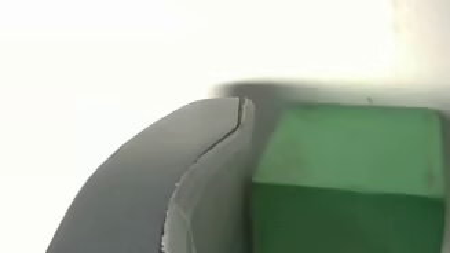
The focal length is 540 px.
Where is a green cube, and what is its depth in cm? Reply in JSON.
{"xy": [348, 182], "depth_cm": 10.8}
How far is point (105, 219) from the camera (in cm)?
8.4
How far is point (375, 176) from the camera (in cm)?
10.9
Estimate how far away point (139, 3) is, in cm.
14.0
